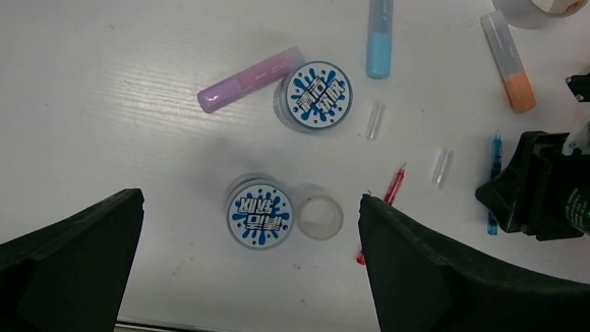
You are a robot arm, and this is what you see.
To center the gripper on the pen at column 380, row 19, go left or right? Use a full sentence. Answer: To grasp the pen at column 380, row 19, the jaws have to slide right.
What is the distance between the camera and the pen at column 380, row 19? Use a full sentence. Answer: The depth of the pen at column 380, row 19 is 42.1 cm.
